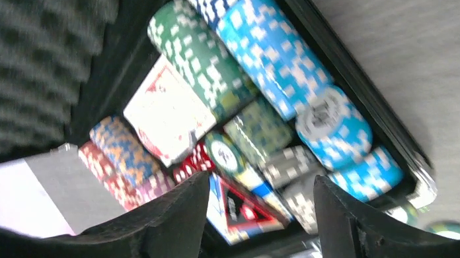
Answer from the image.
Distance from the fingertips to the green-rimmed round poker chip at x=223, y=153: 7.7 centimetres.
